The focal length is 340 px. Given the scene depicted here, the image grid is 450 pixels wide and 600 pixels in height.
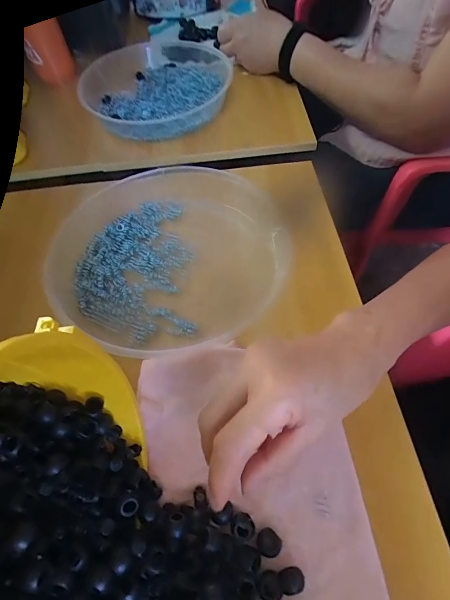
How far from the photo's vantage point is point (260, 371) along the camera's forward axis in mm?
206

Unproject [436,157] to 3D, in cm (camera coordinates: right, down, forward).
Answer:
(30.1, -20.4, 48.9)

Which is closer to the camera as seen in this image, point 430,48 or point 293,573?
point 293,573

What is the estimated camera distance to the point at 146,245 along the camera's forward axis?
37.1 centimetres

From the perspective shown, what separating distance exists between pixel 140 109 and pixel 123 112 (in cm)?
3.3

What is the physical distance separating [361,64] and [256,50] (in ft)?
0.548

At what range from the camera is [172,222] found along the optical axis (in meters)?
0.390

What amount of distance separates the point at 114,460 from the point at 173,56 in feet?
2.071

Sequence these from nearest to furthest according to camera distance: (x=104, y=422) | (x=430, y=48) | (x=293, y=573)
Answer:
(x=293, y=573) → (x=104, y=422) → (x=430, y=48)

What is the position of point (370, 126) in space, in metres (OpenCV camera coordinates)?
(0.208, -0.249, 0.492)

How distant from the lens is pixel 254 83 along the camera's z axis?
1.615 feet

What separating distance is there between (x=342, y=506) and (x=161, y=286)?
0.772 ft

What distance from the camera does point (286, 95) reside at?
478mm

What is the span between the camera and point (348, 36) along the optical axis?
0.845 m

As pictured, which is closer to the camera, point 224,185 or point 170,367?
point 170,367

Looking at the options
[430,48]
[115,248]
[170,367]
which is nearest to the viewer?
[170,367]

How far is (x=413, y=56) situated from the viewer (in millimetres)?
485

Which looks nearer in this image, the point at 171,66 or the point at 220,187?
the point at 220,187

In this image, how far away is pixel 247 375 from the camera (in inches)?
8.16

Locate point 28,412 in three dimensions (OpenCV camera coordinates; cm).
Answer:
(-12.8, 7.3, 22.3)

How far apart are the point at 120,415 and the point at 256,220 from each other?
24.6cm

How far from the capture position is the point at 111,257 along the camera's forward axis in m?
0.361

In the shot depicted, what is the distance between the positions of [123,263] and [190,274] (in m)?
0.073
